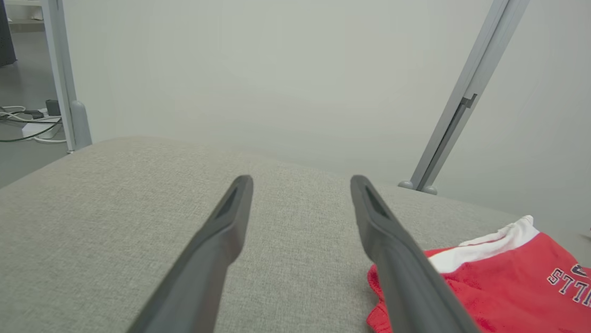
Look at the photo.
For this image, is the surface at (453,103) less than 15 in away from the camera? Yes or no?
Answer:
No
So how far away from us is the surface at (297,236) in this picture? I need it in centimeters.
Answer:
Somewhere near 26.8 cm.
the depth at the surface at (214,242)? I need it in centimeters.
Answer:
The depth is 7.3 cm.
